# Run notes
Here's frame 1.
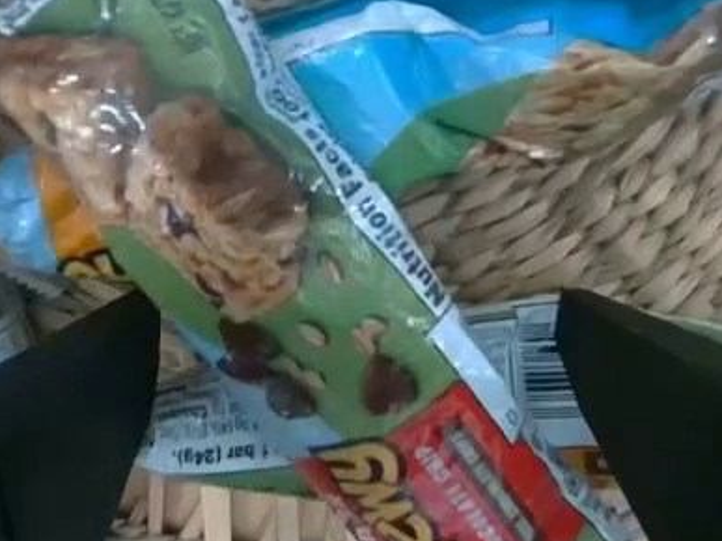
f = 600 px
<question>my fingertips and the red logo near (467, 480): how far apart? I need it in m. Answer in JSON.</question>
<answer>{"estimate_m": 0.033}</answer>
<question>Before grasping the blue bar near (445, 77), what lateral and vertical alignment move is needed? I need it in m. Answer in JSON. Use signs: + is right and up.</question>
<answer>{"right_m": 0.010, "up_m": 0.046}</answer>
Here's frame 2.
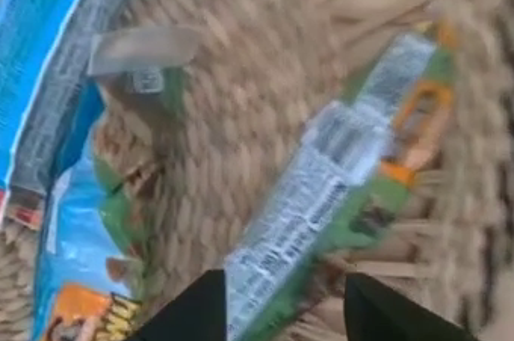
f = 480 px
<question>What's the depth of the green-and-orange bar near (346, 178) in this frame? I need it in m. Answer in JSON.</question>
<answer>{"estimate_m": 0.153}</answer>
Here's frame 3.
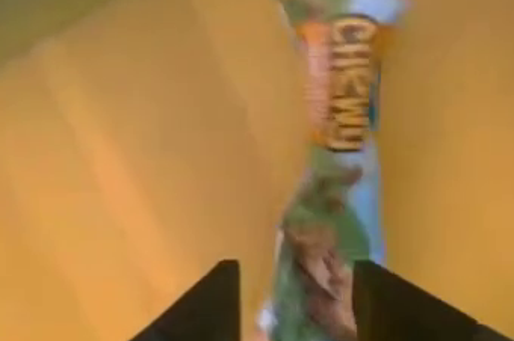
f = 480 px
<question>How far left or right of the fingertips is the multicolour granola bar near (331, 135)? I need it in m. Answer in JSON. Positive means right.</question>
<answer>{"right_m": 0.014}</answer>
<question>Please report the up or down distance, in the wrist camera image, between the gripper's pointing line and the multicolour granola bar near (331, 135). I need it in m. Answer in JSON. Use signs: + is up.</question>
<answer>{"up_m": 0.026}</answer>
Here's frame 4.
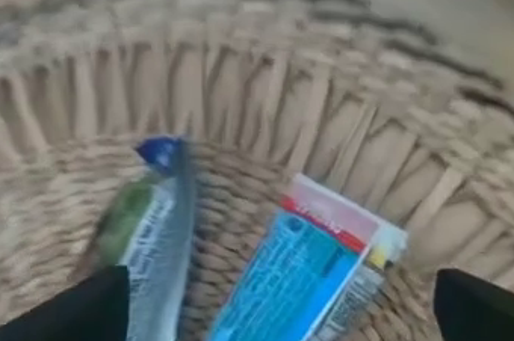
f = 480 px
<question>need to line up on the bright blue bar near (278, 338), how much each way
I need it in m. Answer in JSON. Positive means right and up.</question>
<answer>{"right_m": -0.002, "up_m": -0.031}</answer>
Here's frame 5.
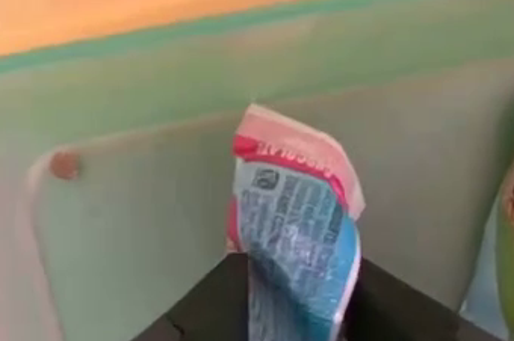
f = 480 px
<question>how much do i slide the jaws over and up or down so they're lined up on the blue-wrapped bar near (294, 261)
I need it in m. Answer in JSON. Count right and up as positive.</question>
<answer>{"right_m": -0.002, "up_m": 0.012}</answer>
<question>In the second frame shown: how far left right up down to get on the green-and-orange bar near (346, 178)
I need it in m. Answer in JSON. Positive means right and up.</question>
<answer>{"right_m": 0.020, "up_m": 0.011}</answer>
